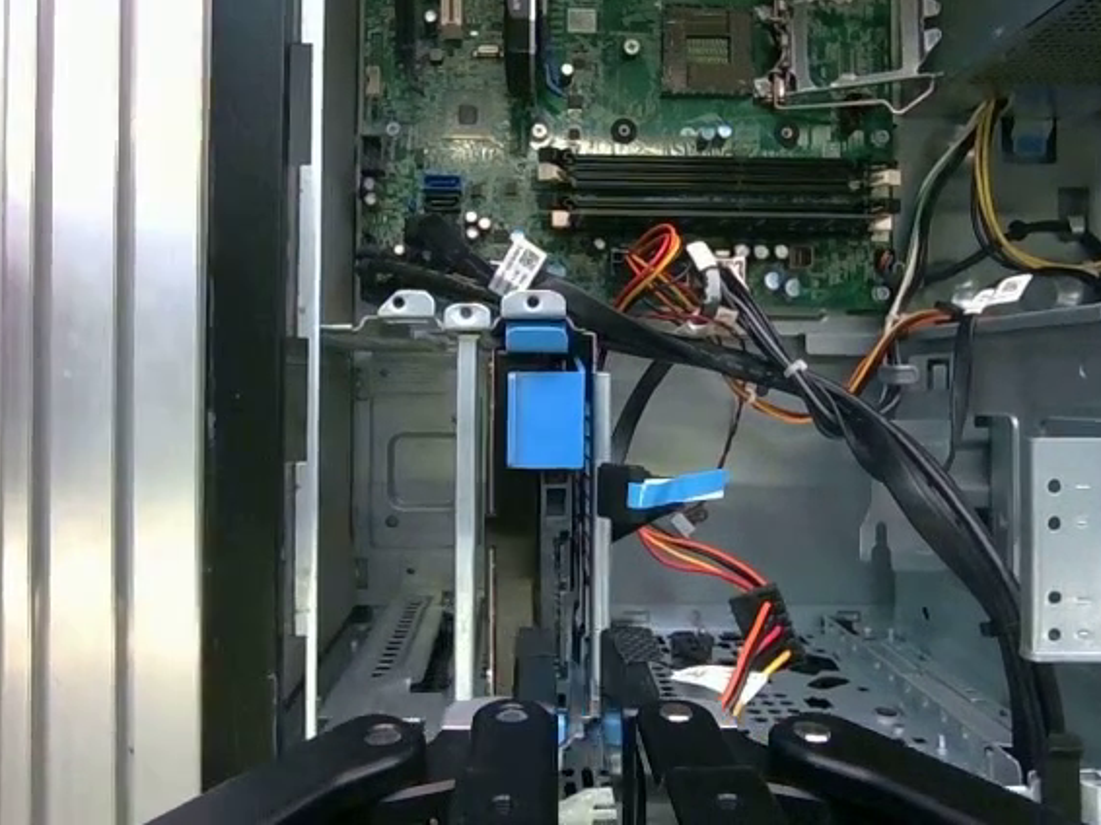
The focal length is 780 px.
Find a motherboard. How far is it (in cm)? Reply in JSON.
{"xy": [584, 57], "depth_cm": 35.3}
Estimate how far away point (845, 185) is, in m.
0.34
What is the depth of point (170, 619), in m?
0.36
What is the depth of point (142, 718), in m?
0.36
